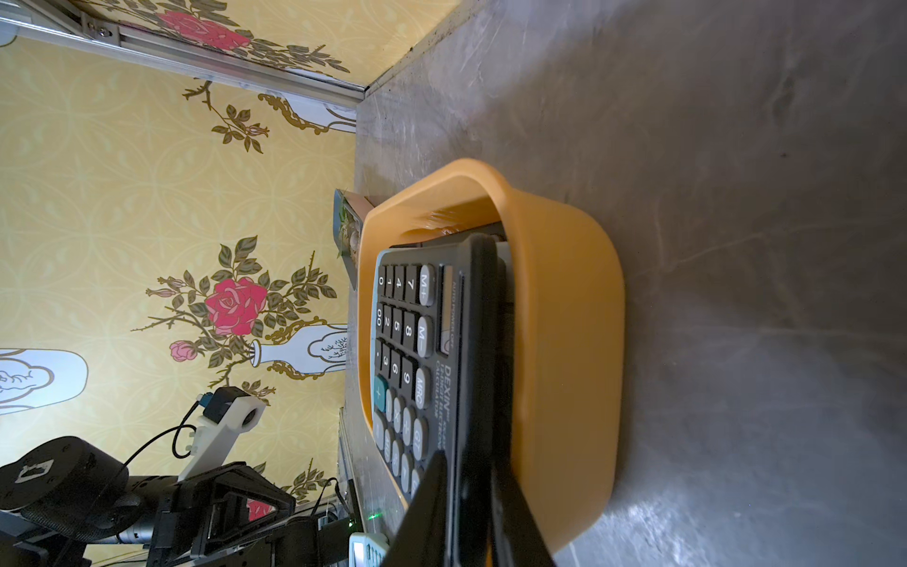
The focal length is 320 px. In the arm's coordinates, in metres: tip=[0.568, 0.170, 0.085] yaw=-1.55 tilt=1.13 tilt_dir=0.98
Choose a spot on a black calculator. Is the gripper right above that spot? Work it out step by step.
Black calculator: at (426, 386)
Where the gripper would land: (612, 428)
Gap right in the picture ≈ -0.017 m
Gap up in the picture ≈ 0.019 m
Picture right, in the arm's axes = (cos(yaw), sin(yaw)) = (cos(-1.55), sin(-1.55)) = (0.021, -1.000)
Picture up, in the arm's axes = (-sin(yaw), cos(yaw)) = (1.000, 0.021)
Move = gap right · picture right + gap up · picture up = -0.017 · (0.021, -1.000) + 0.019 · (1.000, 0.021) = (0.019, 0.017) m
New position = tip + move = (0.568, 0.170) + (0.019, 0.017) = (0.587, 0.187) m
Length of the move = √(0.019² + 0.017²) = 0.025 m
Lined up (within 0.02 m)? 0.025 ≥ 0.02, so no
